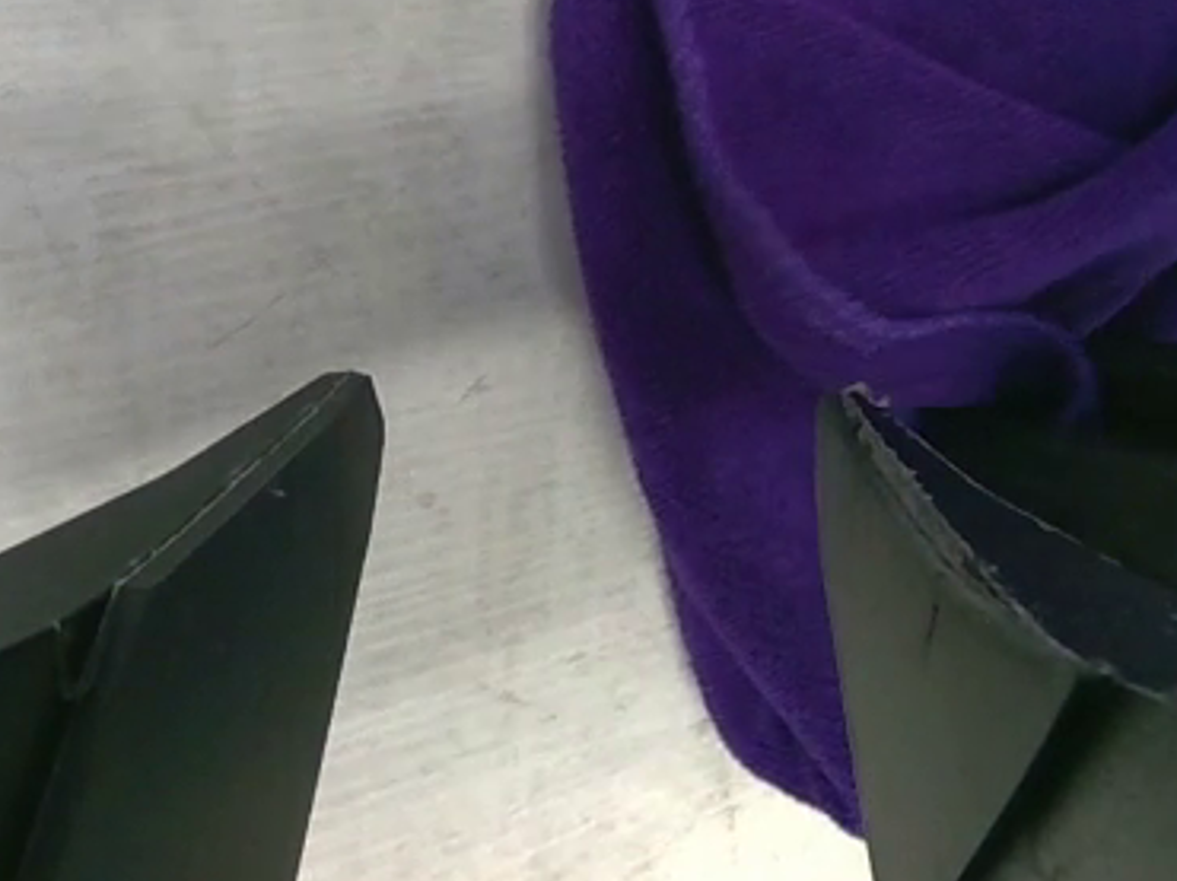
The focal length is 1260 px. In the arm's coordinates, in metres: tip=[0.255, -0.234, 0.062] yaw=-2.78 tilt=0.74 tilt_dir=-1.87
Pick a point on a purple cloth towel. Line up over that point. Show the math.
Purple cloth towel: pixel (990, 46)
Where the gripper would land: (448, 293)
Offset right in the picture ≈ 0.072 m
Offset up in the picture ≈ 0.037 m
Picture right, in the arm's axes = (cos(yaw), sin(yaw)) = (cos(-2.78), sin(-2.78)) = (-0.935, -0.354)
Picture up, in the arm's axes = (-sin(yaw), cos(yaw)) = (0.354, -0.935)
Move = offset right × picture right + offset up × picture up = 0.072 × (-0.935, -0.354) + 0.037 × (0.354, -0.935) = (-0.054, -0.060) m
Goal = tip + move = (0.255, -0.234) + (-0.054, -0.060) = (0.201, -0.294) m
Distance to move = √((-0.054)² + (-0.060)²) = 0.081 m
Lined up before the move (within 0.02 m)? 0.081 ≥ 0.02, so no
